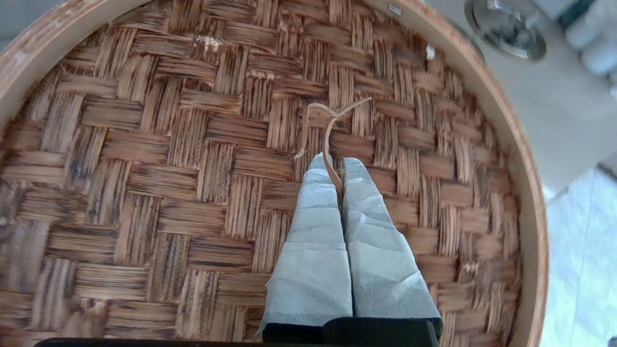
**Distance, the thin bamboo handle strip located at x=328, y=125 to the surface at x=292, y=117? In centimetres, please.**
1.9 cm

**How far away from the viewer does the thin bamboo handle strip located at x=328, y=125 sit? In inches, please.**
6.5 in

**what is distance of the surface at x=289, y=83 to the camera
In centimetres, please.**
16.6 cm

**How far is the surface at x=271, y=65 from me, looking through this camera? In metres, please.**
0.175 m

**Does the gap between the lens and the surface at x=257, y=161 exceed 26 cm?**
No

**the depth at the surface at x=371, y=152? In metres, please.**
0.168 m

